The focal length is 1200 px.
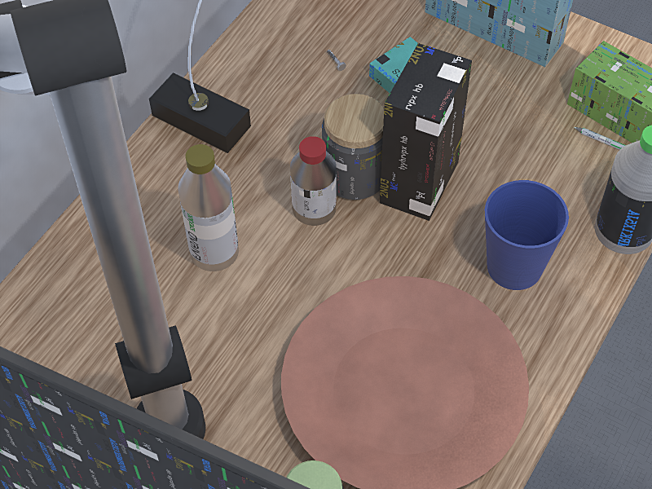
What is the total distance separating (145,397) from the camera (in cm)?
117.1

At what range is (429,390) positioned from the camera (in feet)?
4.254

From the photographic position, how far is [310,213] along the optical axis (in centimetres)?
140.3

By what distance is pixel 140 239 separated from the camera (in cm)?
94.7

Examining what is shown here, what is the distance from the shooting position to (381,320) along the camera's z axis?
4.404ft

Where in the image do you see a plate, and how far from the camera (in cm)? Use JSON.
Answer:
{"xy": [405, 385], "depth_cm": 130.1}

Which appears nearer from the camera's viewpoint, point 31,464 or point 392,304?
point 31,464

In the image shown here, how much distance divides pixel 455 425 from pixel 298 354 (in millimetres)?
184

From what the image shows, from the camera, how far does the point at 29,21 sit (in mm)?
741

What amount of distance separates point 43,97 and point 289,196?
0.357m

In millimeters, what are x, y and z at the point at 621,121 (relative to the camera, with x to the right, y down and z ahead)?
(363, -151, 1477)

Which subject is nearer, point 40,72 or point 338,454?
point 40,72

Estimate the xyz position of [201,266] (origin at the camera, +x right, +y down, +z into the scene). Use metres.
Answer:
(-0.143, 0.026, 1.387)

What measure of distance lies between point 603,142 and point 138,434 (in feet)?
2.926

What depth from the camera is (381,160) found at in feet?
4.585

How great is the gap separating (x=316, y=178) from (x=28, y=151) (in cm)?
43.4

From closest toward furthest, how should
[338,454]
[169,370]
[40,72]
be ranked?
[40,72], [169,370], [338,454]

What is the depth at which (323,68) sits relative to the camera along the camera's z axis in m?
1.564
